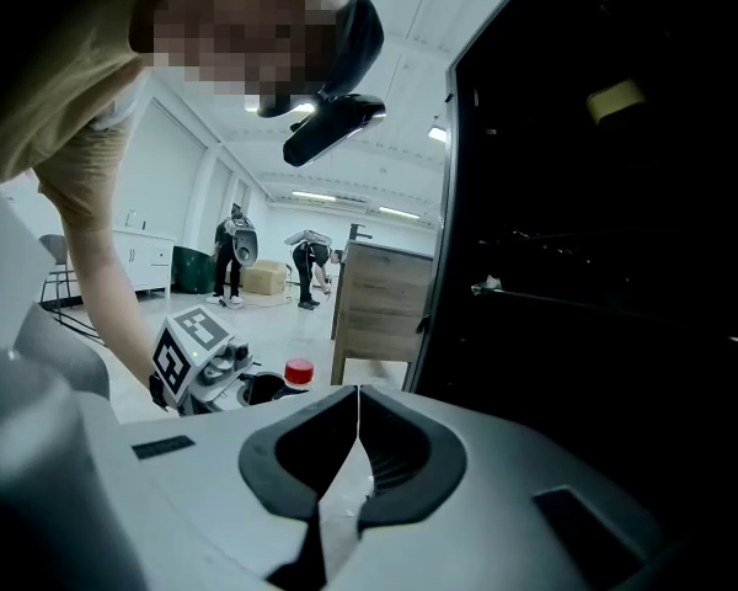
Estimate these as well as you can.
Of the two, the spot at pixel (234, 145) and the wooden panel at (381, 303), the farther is the spot at pixel (234, 145).
